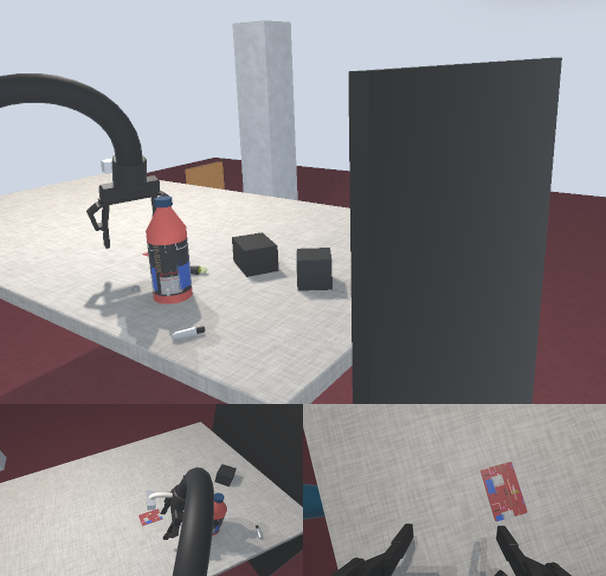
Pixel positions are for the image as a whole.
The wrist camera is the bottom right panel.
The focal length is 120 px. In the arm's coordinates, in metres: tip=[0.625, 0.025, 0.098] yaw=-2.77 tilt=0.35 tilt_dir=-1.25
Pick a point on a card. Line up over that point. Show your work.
Card: pixel (503, 491)
Spot straight below the gripper: (454, 521)
Gap right in the image ≈ 0.078 m
Gap up in the image ≈ 0.049 m
Image right, in the arm's axes = (cos(yaw), sin(yaw)) = (cos(-2.77), sin(-2.77)) = (-0.932, -0.363)
Image up, in the arm's axes = (-sin(yaw), cos(yaw)) = (0.363, -0.932)
Move = gap right × image right + gap up × image up = 0.078 × (-0.932, -0.363) + 0.049 × (0.363, -0.932) = (-0.055, -0.074) m
New position = tip + move = (0.625, 0.025) + (-0.055, -0.074) = (0.570, -0.049) m
Length of the move = √((-0.055)² + (-0.074)²) = 0.092 m
Lined up already (within 0.02 m)? 0.092 ≥ 0.02, so no
